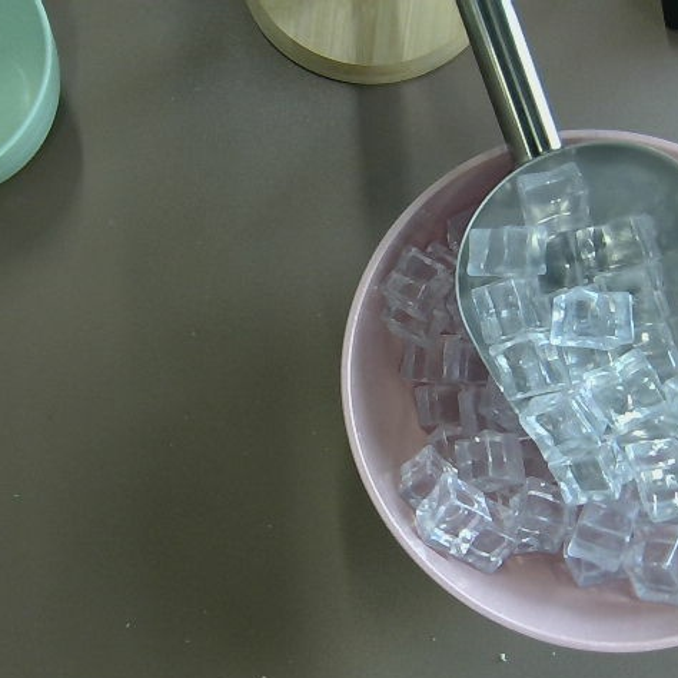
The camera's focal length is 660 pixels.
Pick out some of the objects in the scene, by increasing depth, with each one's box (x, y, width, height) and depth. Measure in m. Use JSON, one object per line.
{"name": "clear plastic ice cube", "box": [581, 349, 84, 83], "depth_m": 0.258}
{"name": "clear plastic ice cube", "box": [549, 286, 85, 64], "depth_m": 0.262}
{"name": "clear plastic ice cube", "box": [516, 162, 75, 71], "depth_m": 0.265}
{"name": "clear plastic ice cube", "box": [489, 332, 82, 70], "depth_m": 0.265}
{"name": "clear plastic ice cube", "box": [565, 498, 73, 74], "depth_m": 0.266}
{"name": "clear plastic ice cube", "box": [466, 226, 82, 51], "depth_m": 0.268}
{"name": "clear plastic ice cube", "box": [471, 277, 80, 68], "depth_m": 0.268}
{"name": "clear plastic ice cube", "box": [415, 472, 77, 84], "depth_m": 0.274}
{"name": "clear plastic ice cube", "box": [511, 478, 65, 76], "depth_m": 0.285}
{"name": "clear plastic ice cube", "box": [455, 431, 70, 62], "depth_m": 0.288}
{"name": "clear plastic ice cube", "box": [399, 445, 54, 63], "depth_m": 0.290}
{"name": "round wooden board", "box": [246, 0, 222, 84], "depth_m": 0.367}

